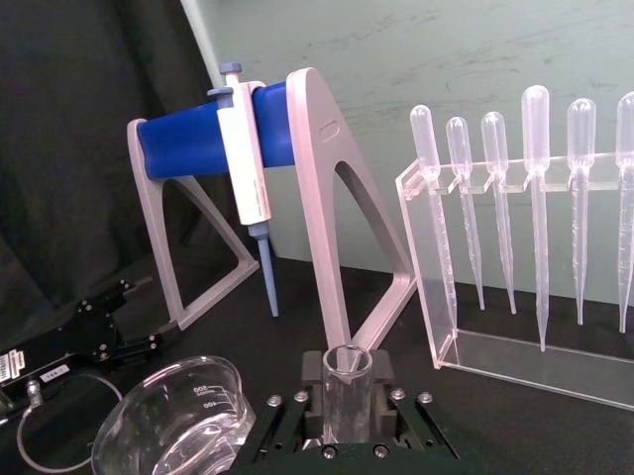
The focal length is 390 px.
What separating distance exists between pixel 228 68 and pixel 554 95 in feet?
1.564

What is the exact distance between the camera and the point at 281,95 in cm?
32.4

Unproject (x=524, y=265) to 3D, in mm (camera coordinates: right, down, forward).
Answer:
(402, 53, 748)

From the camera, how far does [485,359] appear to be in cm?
35.0

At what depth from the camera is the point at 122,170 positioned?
0.793 metres

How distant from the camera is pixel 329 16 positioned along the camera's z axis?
0.684 metres

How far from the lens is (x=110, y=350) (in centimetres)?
35.7

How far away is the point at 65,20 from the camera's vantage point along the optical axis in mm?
675

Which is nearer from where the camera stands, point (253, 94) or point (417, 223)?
point (417, 223)

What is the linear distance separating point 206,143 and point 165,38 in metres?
0.542

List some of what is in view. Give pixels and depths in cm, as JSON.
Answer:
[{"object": "upright test tube", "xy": [347, 391], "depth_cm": 13.2}]

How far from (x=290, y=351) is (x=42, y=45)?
667 mm

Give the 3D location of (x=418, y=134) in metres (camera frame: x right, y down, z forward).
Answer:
(0.071, -0.072, 0.270)

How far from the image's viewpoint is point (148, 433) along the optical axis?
27.1 cm

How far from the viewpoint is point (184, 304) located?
629mm

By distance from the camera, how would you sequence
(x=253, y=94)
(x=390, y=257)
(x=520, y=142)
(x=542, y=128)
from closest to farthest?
(x=542, y=128) → (x=253, y=94) → (x=390, y=257) → (x=520, y=142)

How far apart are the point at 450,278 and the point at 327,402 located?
221 millimetres

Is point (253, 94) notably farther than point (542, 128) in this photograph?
Yes
